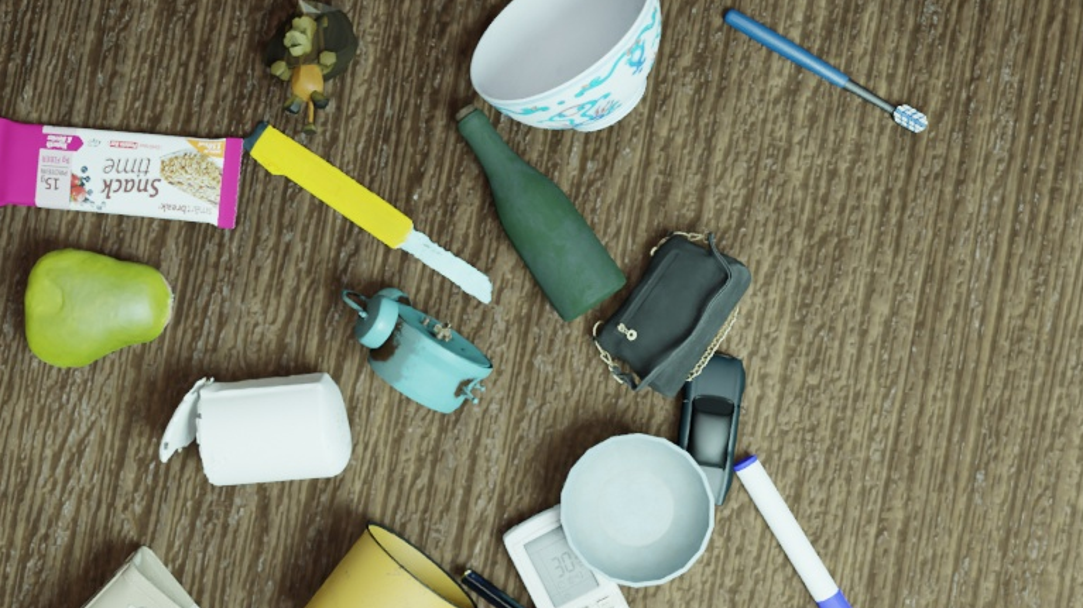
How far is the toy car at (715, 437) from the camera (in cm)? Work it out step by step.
Edges: (738, 358), (717, 505)
Physical size ~ 10.8 cm
Apparent size = sqrt((738 - 717)**2 + (505 - 358)**2) = 148 px
Focal length ~ 1300 px
Distance = focal length * physical size / apparent size = 1300 * 10.8 / 148 = 94.9 cm
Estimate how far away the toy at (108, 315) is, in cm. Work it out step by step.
Edges: (23, 305), (174, 305)
Physical size ~ 11.2 cm
Apparent size = 174 - 23 = 151 px
Distance = focal length * physical size / apparent size = 1300 * 11.2 / 151 = 96.4 cm
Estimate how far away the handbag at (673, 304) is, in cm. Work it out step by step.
Edges: (719, 249), (621, 381)
Physical size ~ 11.9 cm
Apparent size = sqrt((719 - 621)**2 + (381 - 249)**2) = 164 px
Distance = focal length * physical size / apparent size = 1300 * 11.9 / 164 = 94.3 cm
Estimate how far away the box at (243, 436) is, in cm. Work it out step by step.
Edges: (160, 440), (351, 430)
Physical size ~ 14.0 cm
Apparent size = sqrt((351 - 160)**2 + (440 - 430)**2) = 191 px
Distance = focal length * physical size / apparent size = 1300 * 14.0 / 191 = 95.3 cm
